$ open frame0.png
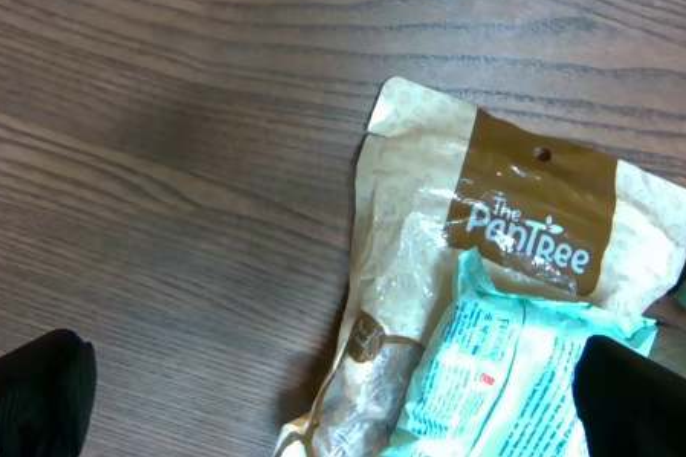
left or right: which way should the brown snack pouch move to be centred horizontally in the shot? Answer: left
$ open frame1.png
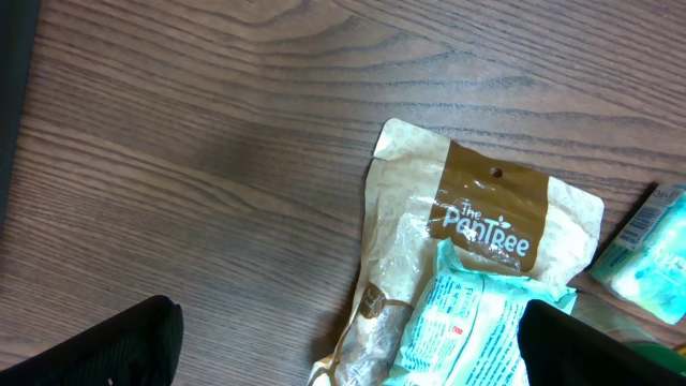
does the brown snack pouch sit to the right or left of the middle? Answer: right
